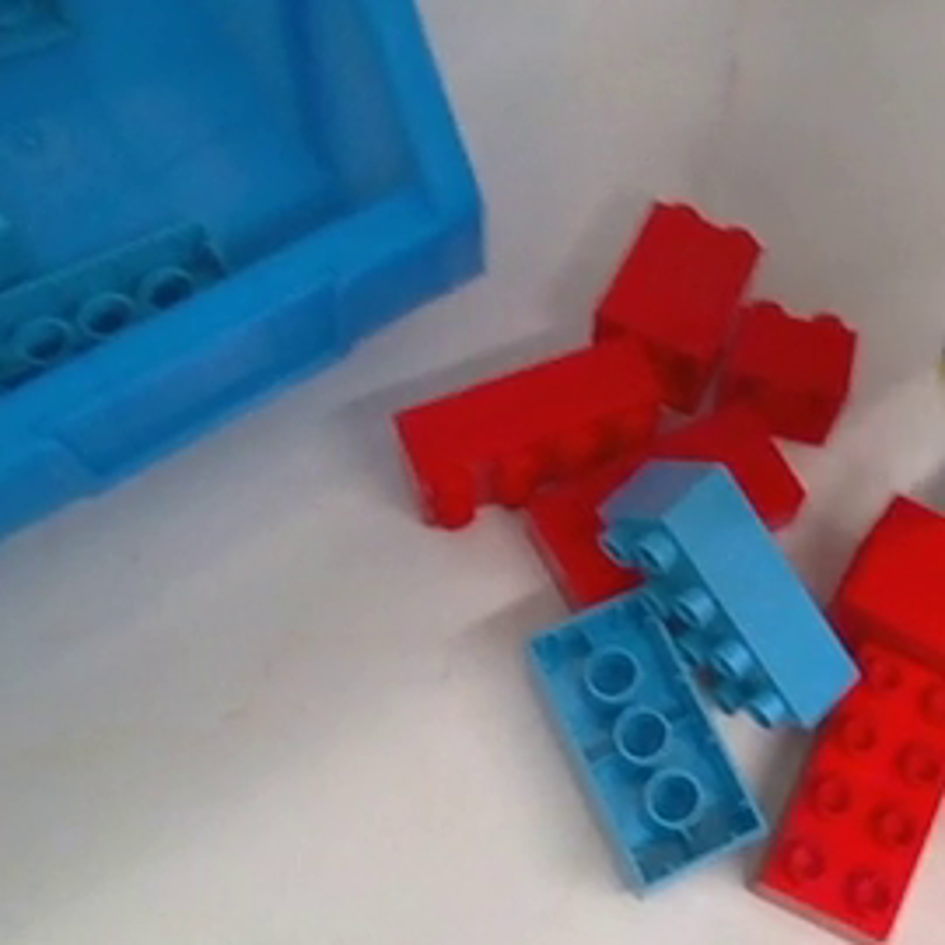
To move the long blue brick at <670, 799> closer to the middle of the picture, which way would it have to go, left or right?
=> left
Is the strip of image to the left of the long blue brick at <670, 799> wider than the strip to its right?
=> yes
